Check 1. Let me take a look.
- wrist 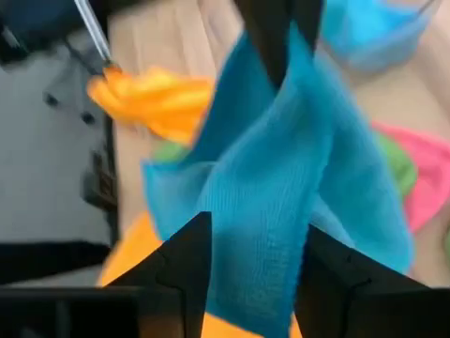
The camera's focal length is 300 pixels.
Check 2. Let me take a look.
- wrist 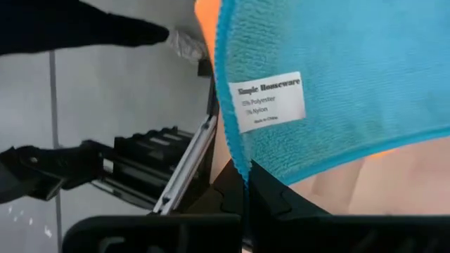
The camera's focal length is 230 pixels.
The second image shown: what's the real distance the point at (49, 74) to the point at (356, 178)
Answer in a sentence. I get 224.8 centimeters.
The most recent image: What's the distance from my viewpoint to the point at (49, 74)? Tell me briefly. 181.2 centimeters from the camera.
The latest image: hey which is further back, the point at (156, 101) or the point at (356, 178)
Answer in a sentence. That's the point at (156, 101).
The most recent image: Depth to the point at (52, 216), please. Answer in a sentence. I'd say 220.6 centimeters.
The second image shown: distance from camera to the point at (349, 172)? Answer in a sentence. I'd estimate 27.6 centimeters.
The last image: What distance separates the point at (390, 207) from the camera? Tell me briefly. Depth: 26.4 centimeters.
